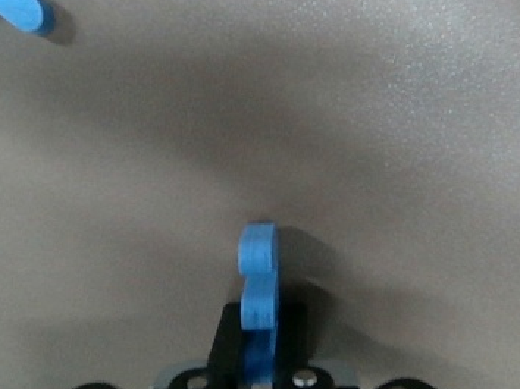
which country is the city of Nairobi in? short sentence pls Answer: Nairobi is in Kenya.
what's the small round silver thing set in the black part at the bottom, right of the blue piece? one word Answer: Screw
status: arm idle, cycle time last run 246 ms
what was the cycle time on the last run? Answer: The last run's cycle time was 246 ms.
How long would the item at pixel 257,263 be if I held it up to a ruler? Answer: 38 mm end to end.
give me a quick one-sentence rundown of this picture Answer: A plain grey-brown surface seen from above, with a blue piece at the black gripper at the bottom and another blue piece cut off in the top left corner.
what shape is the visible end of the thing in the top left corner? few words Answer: Rounded, like a blunt tip
